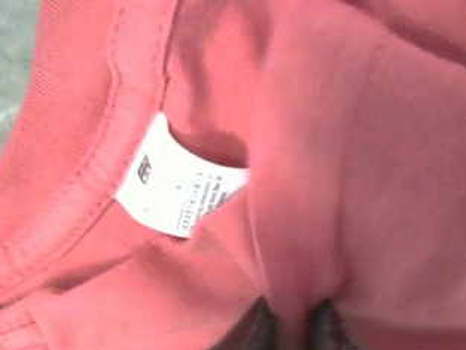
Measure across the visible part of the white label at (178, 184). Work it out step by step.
Real size ≈ 2.1 cm
Edges: (135, 158), (216, 207)
Apparent size = sqrt((216 - 135)^2 + (207 - 158)^2) = 95 px
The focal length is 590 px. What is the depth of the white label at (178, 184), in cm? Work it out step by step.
Distance from the camera = focal length * real size / apparent size = 590 * 2.1 / 95 = 13.0 cm
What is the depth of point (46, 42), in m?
0.120
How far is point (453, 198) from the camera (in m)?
0.133
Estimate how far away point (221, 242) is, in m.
0.142
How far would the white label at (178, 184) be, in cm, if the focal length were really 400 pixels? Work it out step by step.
Distance from the camera = focal length * real size / apparent size = 400 * 2.1 / 95 = 8.8 cm
